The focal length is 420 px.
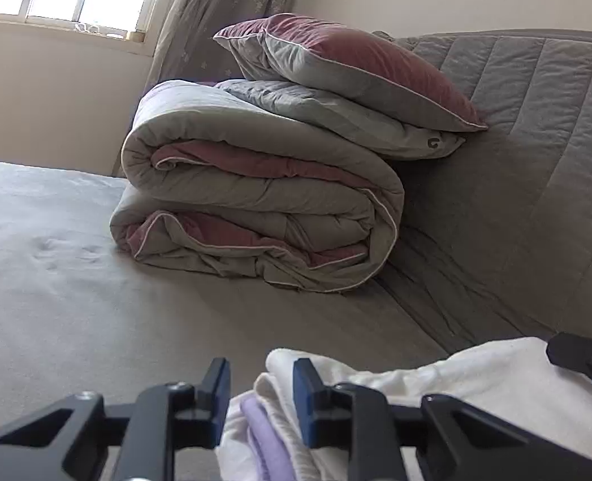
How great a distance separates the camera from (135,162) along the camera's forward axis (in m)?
0.599

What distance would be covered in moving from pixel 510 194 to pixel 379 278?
1.026 feet

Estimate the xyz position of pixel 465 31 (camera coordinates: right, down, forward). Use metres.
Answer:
(0.468, -0.570, 0.987)

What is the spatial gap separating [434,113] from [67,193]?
0.802m

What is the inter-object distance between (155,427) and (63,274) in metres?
0.540

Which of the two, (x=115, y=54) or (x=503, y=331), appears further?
(x=115, y=54)

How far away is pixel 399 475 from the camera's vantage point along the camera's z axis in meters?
0.063

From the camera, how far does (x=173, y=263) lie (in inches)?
25.88

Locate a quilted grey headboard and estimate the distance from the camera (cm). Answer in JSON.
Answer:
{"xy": [575, 152], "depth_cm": 60.9}

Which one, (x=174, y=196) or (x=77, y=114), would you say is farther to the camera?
(x=77, y=114)

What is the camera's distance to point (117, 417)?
84mm

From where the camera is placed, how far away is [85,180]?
100.3 cm

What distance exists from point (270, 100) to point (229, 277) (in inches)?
13.47

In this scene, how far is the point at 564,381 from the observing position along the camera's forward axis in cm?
18.7

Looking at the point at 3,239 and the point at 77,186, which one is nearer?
the point at 3,239

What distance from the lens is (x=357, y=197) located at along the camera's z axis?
0.748 m

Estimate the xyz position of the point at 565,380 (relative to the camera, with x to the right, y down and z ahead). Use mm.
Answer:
(149, 73, 187)

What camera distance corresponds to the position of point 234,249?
0.683 meters
